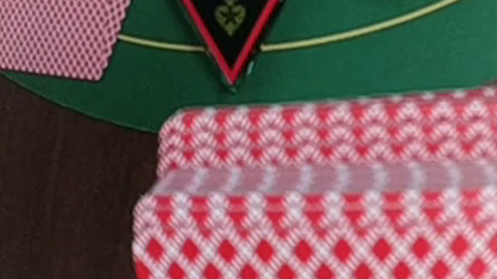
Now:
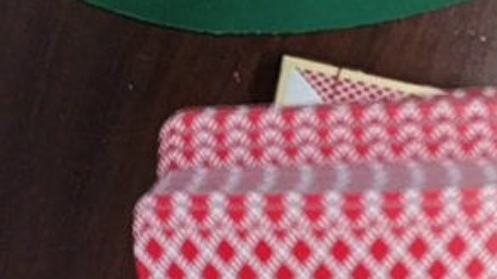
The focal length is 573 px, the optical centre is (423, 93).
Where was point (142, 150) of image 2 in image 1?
hidden
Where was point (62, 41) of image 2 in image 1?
[65, 153]
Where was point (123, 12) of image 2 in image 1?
[123, 124]
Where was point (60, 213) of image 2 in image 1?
out of view
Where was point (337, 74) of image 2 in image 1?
hidden
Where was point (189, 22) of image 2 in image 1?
hidden
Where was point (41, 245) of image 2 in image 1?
out of view
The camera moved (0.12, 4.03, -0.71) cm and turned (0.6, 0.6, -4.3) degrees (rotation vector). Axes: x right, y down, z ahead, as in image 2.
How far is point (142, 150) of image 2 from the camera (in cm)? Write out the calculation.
Same point in image 1: hidden, so can't triangulate
Estimated depth ≈ 23.3 cm
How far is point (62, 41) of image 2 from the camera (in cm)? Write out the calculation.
Same point in image 1: (65, 153)
Lens distortion: too large to triangulate
Estimated depth ≈ 22.4 cm
